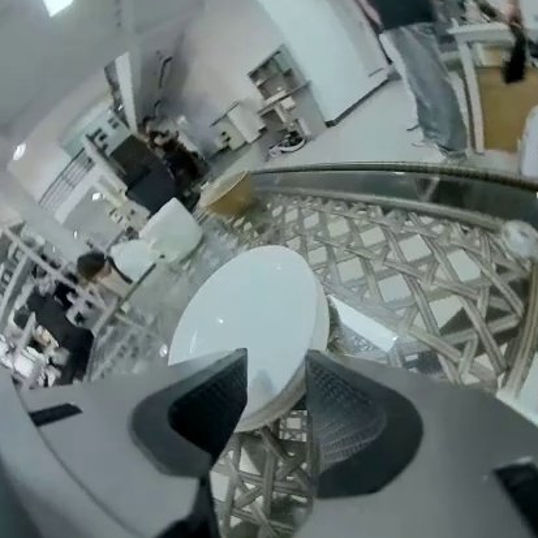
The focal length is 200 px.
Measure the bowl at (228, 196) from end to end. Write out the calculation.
True size: about 9.6 cm
Opposite edges: (206, 209), (253, 185)
Size in the image = sqrt((253 - 206)^2 + (209 - 185)^2) = 53 px
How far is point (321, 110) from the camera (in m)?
2.40
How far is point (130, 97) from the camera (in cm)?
291.0
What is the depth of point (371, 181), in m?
0.21
